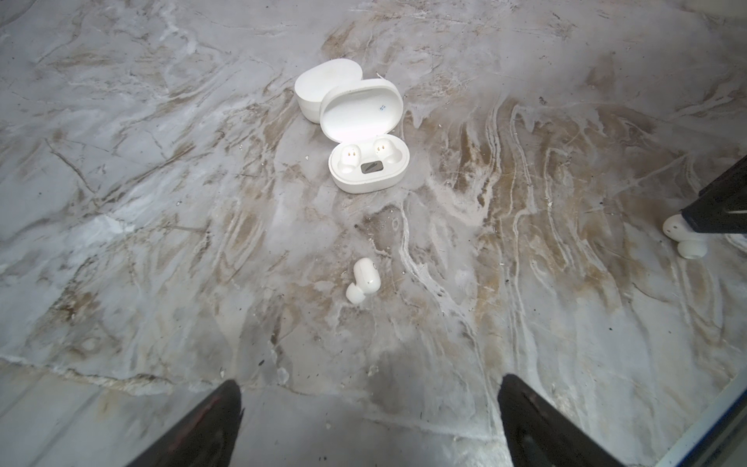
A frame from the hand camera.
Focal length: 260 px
What movement along the gripper's own three axes takes its tips to the white charging case @ (362, 107) (cm)? No need to be exact. Spell it out.

zero centimetres to the left; nine centimetres up; fifteen centimetres forward

How far forward along the tool axis does the earbud @ (367, 284) sit relative to the gripper's fingertips (cm)? No need to be exact. Spell it out.

seven centimetres

